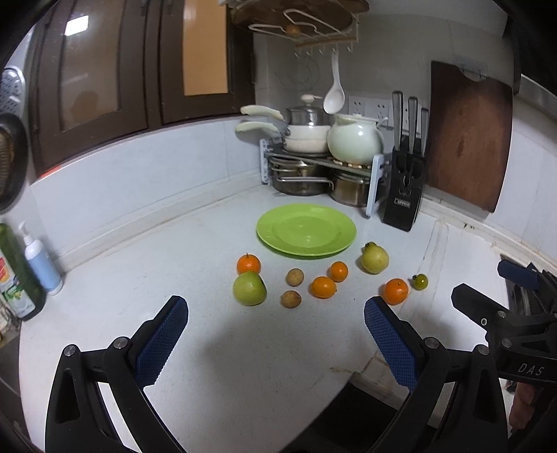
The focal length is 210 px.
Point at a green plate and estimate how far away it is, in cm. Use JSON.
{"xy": [302, 230], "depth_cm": 48.2}
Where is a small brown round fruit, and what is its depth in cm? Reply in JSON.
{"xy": [291, 299], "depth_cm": 29.7}
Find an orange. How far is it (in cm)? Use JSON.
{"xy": [395, 291], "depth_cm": 28.0}
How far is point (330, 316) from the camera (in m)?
0.286
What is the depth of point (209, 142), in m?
0.568
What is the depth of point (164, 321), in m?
0.080
